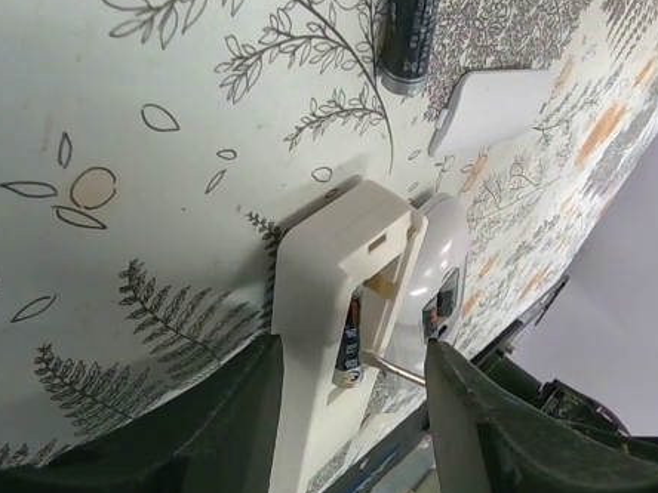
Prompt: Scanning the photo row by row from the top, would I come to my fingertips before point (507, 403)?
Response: Yes.

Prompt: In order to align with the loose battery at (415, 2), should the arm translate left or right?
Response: From what I can see, right.

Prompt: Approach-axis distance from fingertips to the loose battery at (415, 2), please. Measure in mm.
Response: 28 mm ahead.

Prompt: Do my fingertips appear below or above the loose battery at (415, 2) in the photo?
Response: In the photo, the fingertips are below the loose battery at (415, 2).

